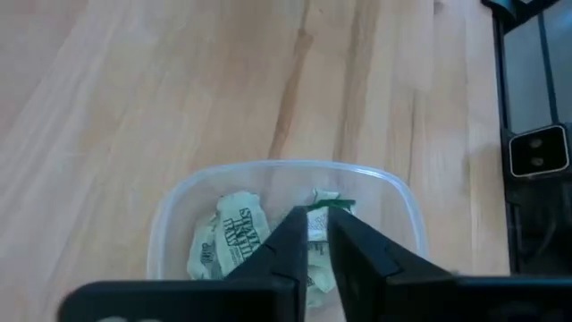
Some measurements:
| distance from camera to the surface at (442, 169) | 25.0 centimetres |
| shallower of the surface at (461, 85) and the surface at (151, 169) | the surface at (151, 169) |
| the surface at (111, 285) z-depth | 3.5 centimetres |
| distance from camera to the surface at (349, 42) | 25.3 centimetres |
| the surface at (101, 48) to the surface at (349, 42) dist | 18.8 centimetres |
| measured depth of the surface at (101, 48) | 17.8 centimetres |
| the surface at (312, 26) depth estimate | 24.3 centimetres |
